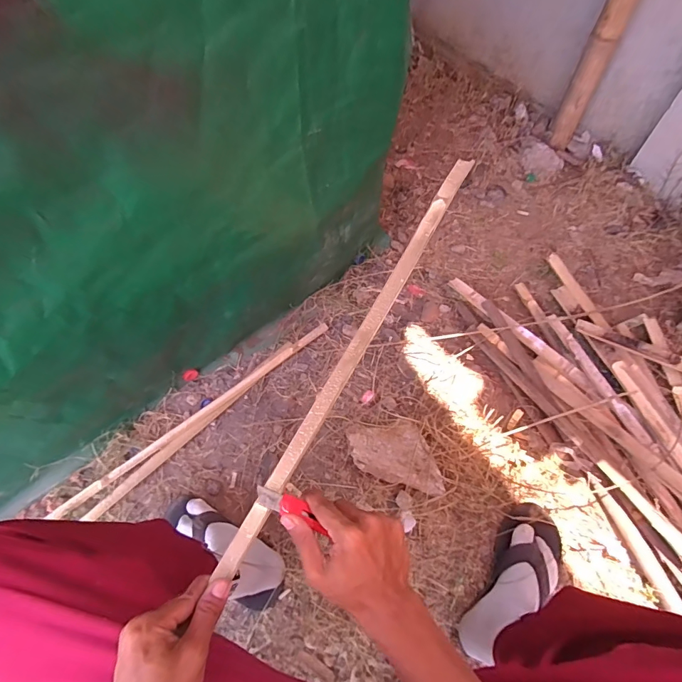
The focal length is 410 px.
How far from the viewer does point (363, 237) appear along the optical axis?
3.117ft

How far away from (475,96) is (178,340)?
4.117 feet

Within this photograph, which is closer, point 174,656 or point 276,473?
point 174,656

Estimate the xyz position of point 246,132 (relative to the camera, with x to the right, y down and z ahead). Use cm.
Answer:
(-11.9, -26.5, 51.7)

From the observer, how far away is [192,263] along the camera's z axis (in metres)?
0.615

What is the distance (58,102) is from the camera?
1.218 ft

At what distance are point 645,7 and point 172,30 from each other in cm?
124.3

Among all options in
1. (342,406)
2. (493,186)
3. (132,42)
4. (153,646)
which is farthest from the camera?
(493,186)

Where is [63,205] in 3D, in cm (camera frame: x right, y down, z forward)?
(-29.9, -14.6, 43.9)

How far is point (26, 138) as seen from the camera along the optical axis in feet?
1.230

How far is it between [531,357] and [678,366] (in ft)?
0.916

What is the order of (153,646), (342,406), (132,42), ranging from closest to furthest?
(153,646) < (132,42) < (342,406)

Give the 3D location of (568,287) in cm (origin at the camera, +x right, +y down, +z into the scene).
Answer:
(53.6, -12.7, 96.2)

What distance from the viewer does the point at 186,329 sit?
0.737m

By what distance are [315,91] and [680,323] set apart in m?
0.913

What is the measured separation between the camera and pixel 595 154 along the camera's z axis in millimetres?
1212

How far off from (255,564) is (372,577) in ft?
1.216

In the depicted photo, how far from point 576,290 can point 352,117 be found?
665 millimetres

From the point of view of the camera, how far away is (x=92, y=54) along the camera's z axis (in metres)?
0.365

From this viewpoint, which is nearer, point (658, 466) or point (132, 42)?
point (132, 42)

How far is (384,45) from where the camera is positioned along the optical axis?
0.560 m

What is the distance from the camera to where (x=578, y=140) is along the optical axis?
4.158ft

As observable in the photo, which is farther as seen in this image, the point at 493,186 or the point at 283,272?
the point at 493,186
